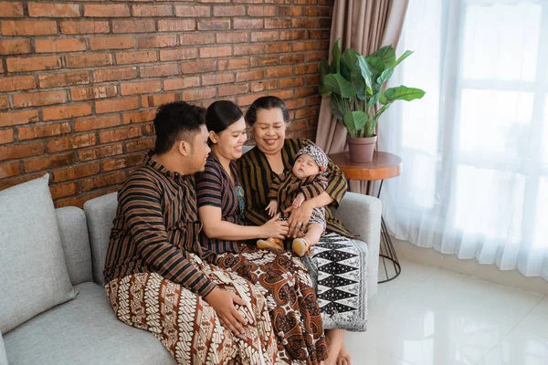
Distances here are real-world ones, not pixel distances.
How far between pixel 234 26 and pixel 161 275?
61.7 inches

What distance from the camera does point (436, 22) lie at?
3.28 metres

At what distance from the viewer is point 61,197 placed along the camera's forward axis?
2.46 metres

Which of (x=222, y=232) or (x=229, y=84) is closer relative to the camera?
(x=222, y=232)

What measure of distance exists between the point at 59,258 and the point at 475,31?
247 centimetres

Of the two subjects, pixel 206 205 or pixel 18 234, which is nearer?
pixel 18 234

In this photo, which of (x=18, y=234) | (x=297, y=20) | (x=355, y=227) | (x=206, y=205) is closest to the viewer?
(x=18, y=234)

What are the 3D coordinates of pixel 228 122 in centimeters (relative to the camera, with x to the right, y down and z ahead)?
(-20, -27, 250)

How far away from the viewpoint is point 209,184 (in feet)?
7.91

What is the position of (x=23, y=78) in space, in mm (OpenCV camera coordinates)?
(-1007, -420, 2225)

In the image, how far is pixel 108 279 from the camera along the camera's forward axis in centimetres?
215

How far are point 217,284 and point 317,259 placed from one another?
1.76 ft

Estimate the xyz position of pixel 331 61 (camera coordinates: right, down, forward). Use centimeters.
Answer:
(37, -79, 362)

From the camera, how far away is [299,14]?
345 cm

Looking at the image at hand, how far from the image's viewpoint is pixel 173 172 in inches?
88.8

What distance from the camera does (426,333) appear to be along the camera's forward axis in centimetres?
279

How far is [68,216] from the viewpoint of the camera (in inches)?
88.6

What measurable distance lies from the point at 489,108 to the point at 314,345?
5.73 ft

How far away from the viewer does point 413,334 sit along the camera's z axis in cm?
279

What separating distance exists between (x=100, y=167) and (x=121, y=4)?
75 cm

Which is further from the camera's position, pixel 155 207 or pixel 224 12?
pixel 224 12

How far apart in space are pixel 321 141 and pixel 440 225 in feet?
3.04

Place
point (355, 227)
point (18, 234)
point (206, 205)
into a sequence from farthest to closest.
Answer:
1. point (355, 227)
2. point (206, 205)
3. point (18, 234)
